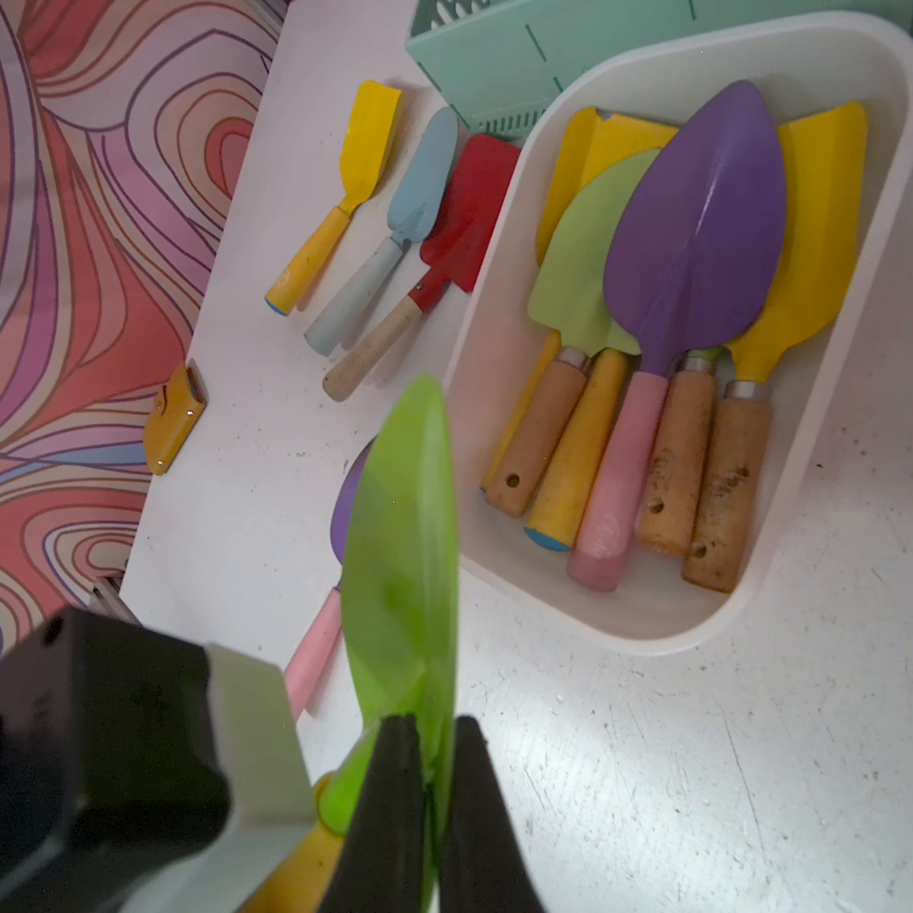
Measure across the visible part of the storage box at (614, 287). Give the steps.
True size ≈ 16.7 cm
Edge pixels: (491, 245), (841, 366)
Size in pixels = √((841 - 491)² + (366 - 245)²) = 370 px
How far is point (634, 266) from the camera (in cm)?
24.6
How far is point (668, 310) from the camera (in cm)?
24.0
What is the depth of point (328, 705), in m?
0.375
